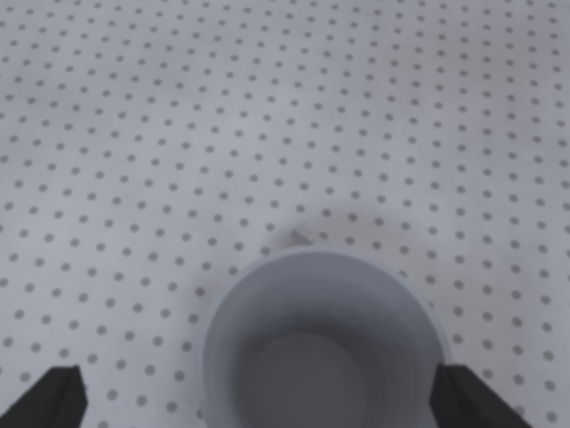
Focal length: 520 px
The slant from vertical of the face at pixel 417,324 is 10°.
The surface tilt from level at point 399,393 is 77°.
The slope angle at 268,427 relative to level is 0°.
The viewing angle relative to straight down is 28°.
